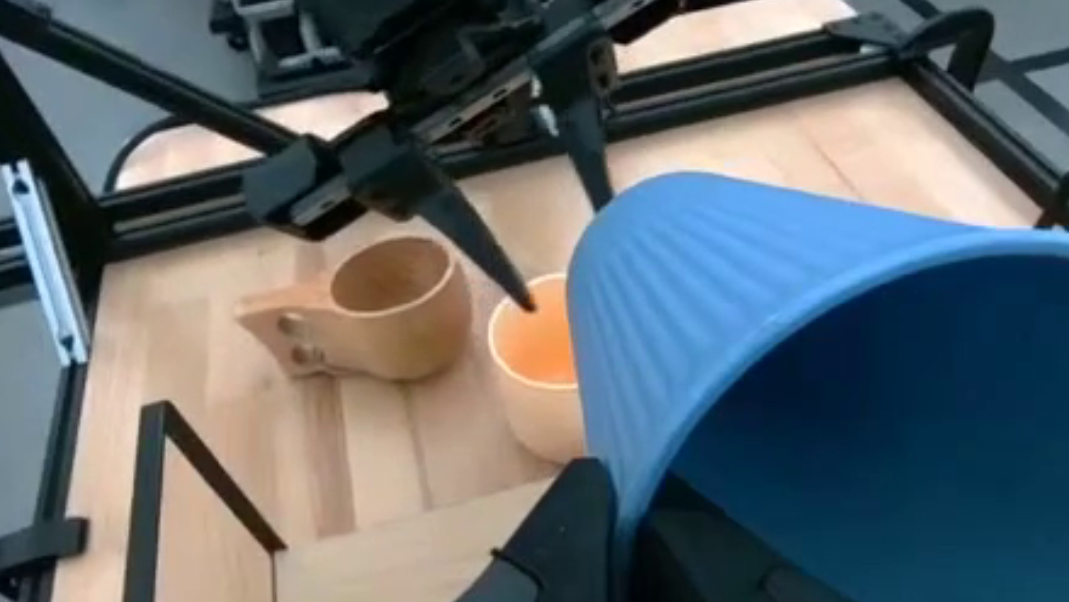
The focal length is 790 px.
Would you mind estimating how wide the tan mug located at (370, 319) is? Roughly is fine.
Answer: ~3 inches
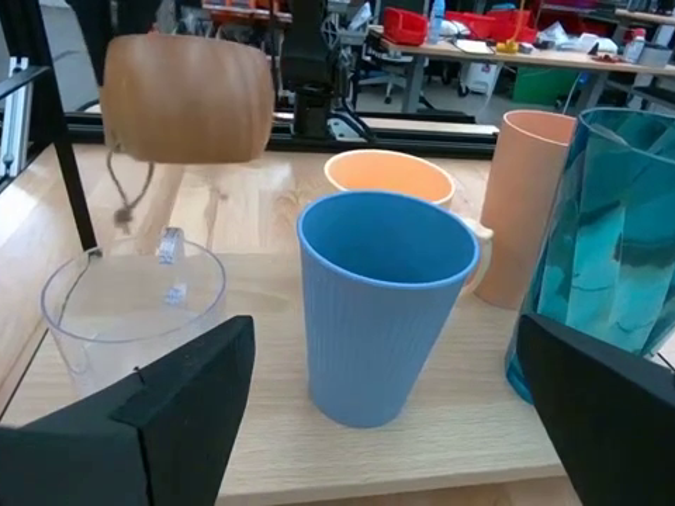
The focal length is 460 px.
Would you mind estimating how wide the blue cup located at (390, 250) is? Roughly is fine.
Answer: ~3 inches
